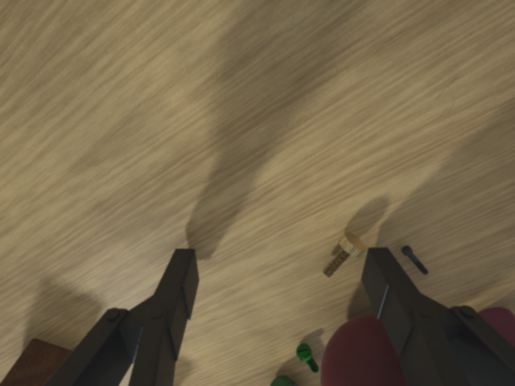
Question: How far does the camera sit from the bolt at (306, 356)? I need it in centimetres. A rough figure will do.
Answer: 17 centimetres.

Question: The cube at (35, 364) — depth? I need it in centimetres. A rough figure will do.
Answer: Looks like 16 centimetres.

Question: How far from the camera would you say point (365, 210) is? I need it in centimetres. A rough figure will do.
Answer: It's roughly 13 centimetres from the lens.

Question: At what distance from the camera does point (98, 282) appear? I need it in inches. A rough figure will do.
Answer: Depth: 6 inches.

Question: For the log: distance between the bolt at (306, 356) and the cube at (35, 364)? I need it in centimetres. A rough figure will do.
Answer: approx 16 centimetres

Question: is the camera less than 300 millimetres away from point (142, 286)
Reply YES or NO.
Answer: YES.

